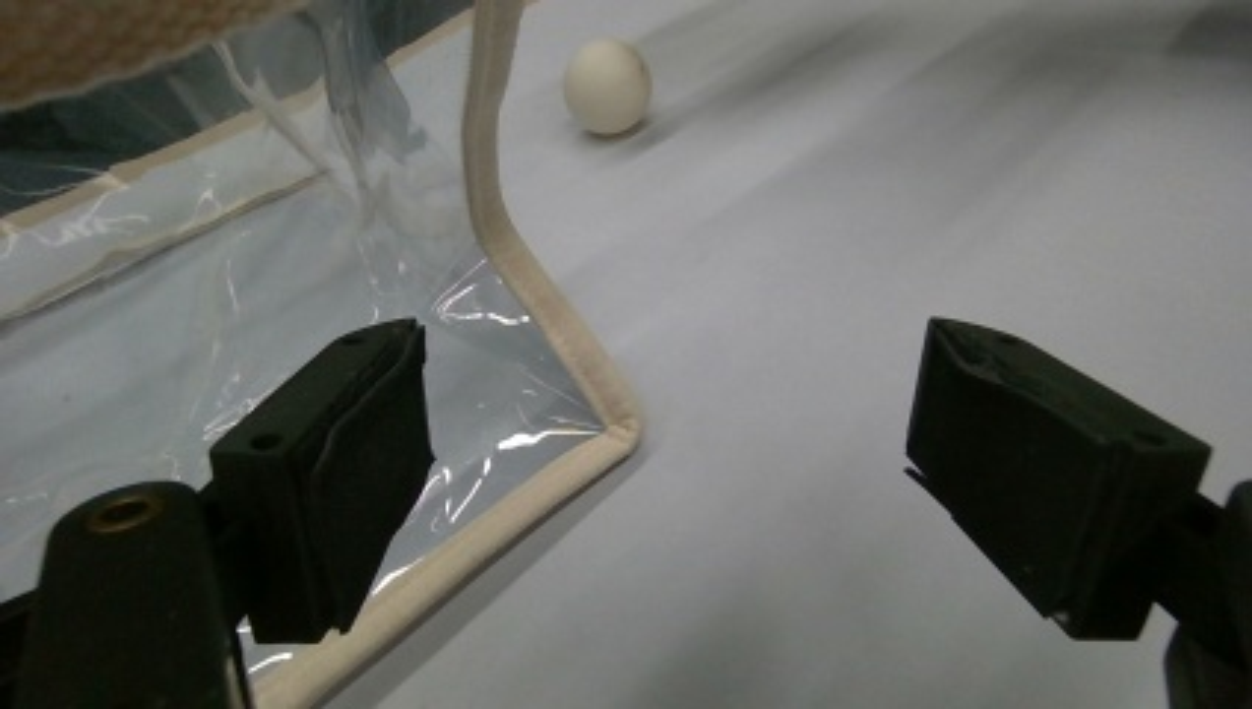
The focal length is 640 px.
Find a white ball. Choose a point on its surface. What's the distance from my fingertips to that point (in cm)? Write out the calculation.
Where the fingertips would meet: at (683, 366), depth ≈ 11.2 cm
White ball: at (606, 75), depth ≈ 27.2 cm
Forward = object depth − fingertip depth = 27.2 − 11.2 = 16.0 cm
Right of the fingertips ≈ -1.8 cm
Down from the fingertips ≈ -12.1 cm
Distance = √(forward² + right² + down²) = √(16.0² + (-1.8)² + (-12.1)²) = 20.1 cm
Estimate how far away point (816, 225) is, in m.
0.229
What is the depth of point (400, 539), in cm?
16.2
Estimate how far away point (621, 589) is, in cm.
14.5
